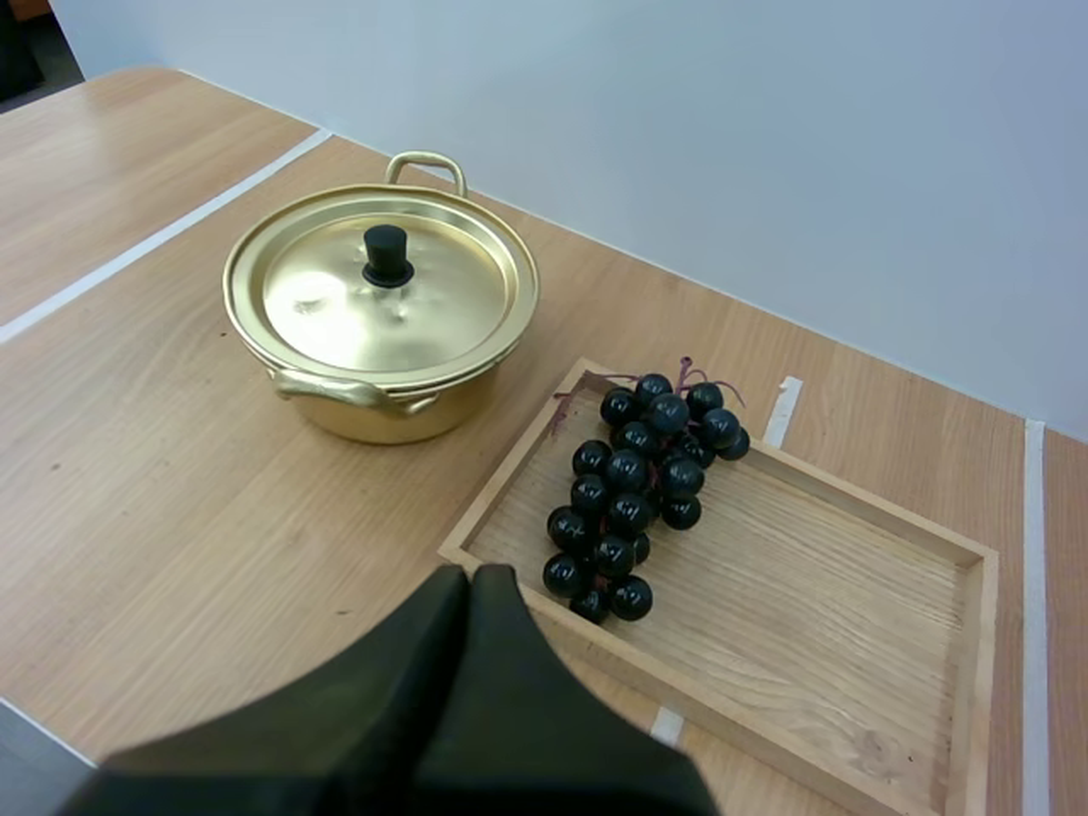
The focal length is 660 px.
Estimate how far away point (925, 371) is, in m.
0.480
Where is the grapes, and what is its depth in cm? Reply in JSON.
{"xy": [640, 480], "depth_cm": 32.3}
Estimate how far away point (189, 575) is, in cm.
32.2
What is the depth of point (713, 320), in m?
0.492
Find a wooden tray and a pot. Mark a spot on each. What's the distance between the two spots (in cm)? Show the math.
Wooden tray: at (833, 645), depth ≈ 33.1 cm
Pot: at (381, 325), depth ≈ 34.3 cm
Offset across the image ≈ 28.3 cm
Depth offset = 34.3 - 33.1 = 1.2 cm
Straight-line distance = sqrt(offset across the image^2 + depth offset^2) = sqrt(28.3^2 + 1.2^2) = 28.3 cm
